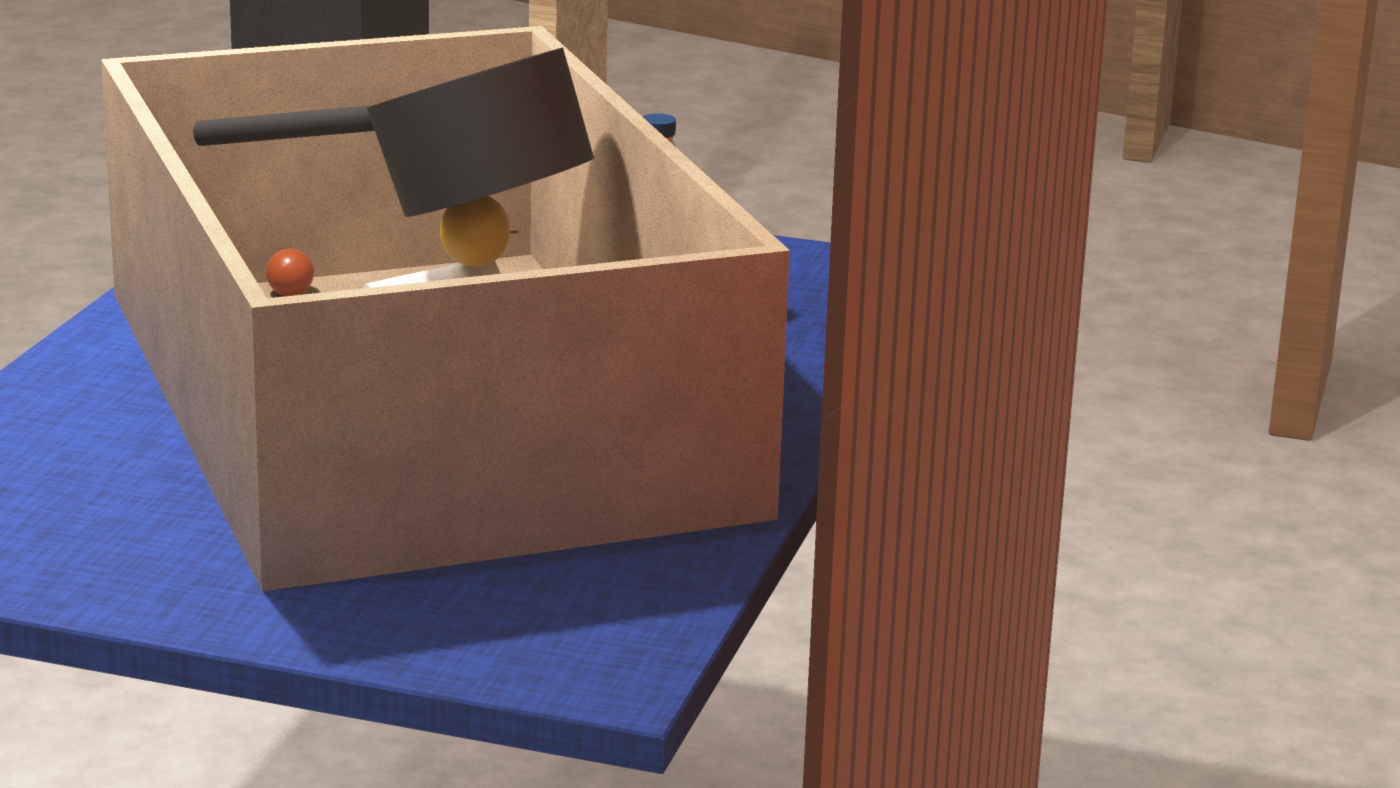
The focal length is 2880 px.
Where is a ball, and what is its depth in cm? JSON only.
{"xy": [290, 272], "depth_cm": 255.7}
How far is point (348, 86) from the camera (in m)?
2.57
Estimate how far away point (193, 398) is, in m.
2.25
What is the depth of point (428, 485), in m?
2.08
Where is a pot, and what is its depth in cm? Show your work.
Pixel: (450, 132)
Edges: (384, 102), (407, 216)
Size in pixels = sqrt((407 - 384)^2 + (216 - 102)^2) = 116 px
Actual size ≈ 9.6 cm
Depth = focal length * actual size / size in pixels = 2880 * 9.6 / 116 = 238.3 cm
